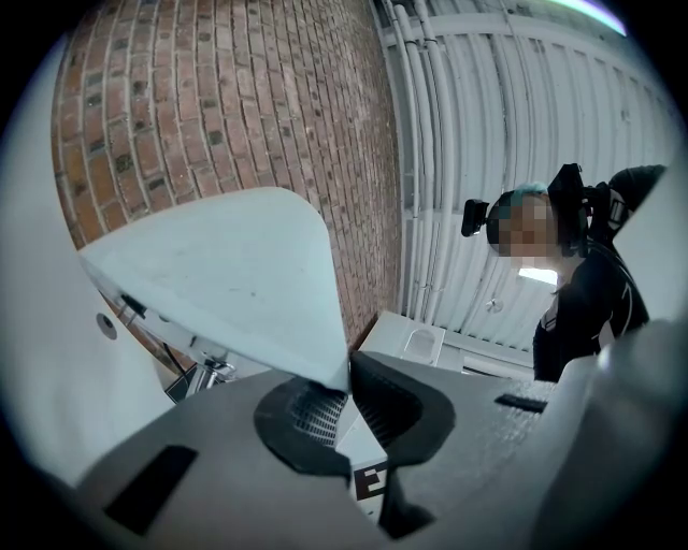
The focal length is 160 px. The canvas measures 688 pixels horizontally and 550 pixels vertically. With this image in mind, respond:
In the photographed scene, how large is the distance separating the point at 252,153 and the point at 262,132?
0.263ft

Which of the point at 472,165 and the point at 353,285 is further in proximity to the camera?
the point at 472,165

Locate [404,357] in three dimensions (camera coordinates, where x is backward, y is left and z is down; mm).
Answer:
(-1048, -422, 603)

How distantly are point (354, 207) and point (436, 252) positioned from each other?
3.576 ft

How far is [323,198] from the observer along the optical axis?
64.2cm

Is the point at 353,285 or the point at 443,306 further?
the point at 443,306

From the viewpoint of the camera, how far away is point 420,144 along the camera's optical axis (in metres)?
1.034

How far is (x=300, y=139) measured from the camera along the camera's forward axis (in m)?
0.477

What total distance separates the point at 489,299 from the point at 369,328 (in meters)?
1.697

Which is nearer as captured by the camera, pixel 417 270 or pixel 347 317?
pixel 347 317

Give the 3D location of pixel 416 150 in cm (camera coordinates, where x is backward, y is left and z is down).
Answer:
(-106.7, -57.0, -98.2)

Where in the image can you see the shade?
(227,280)

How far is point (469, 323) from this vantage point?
205.9cm

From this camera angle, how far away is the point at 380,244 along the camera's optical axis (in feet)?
3.969

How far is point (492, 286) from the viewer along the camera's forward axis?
5.260 ft

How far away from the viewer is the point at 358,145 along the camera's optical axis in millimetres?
748

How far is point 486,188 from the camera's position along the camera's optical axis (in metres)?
1.189

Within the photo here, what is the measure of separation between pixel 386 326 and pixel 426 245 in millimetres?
866
